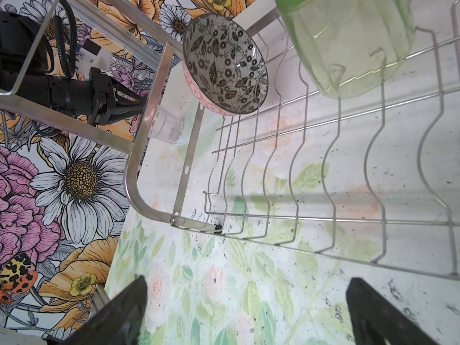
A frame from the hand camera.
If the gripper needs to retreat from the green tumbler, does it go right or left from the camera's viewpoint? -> Left
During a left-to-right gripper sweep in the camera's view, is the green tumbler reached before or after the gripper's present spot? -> After
